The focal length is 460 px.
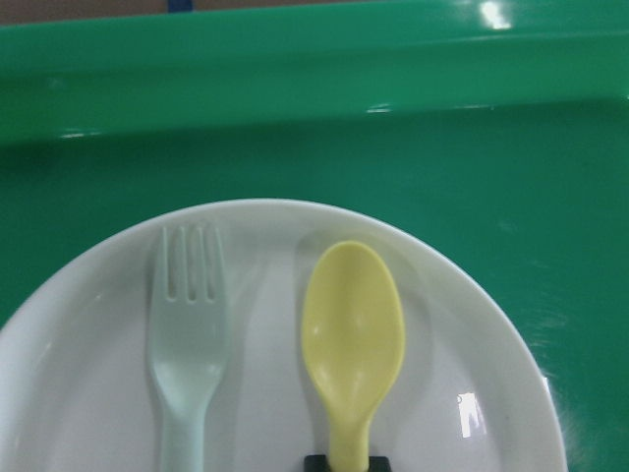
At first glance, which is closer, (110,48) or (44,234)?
(110,48)

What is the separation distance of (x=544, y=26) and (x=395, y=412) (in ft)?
0.435

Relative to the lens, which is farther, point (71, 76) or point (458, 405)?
point (458, 405)

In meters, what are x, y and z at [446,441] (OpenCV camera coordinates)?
(0.046, 0.070, 0.158)

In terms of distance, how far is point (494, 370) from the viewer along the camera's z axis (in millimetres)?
154

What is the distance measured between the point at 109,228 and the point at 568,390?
0.577ft

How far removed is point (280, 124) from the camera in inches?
6.37

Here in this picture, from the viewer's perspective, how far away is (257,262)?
15.6 centimetres

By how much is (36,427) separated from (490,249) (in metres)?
0.167

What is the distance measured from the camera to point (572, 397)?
16.8 cm

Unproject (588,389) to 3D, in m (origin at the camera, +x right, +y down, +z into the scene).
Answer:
(0.102, 0.056, 0.169)

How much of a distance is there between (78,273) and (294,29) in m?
0.098

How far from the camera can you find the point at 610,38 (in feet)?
0.461

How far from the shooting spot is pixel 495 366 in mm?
153

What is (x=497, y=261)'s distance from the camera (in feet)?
0.551

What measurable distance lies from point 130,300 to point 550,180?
6.15 inches

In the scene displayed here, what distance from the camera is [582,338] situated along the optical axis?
169 millimetres

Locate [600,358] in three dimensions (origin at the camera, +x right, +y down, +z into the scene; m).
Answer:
(0.106, 0.045, 0.169)

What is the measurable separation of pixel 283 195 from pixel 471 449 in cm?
11.0

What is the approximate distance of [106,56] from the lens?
0.418ft

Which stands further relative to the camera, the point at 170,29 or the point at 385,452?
the point at 385,452
